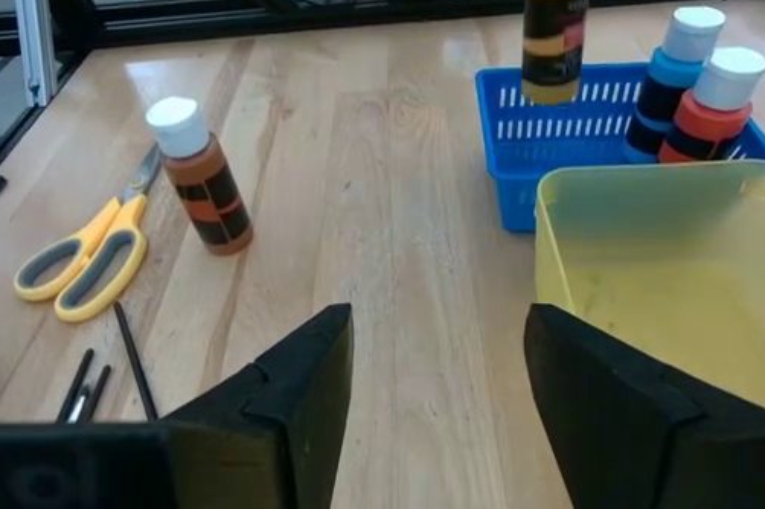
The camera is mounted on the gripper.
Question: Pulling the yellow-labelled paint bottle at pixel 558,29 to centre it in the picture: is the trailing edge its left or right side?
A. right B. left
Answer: A

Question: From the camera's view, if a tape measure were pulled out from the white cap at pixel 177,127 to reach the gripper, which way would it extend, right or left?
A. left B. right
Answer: B

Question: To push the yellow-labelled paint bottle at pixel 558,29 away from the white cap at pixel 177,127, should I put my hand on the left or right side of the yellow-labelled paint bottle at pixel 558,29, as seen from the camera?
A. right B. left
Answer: B

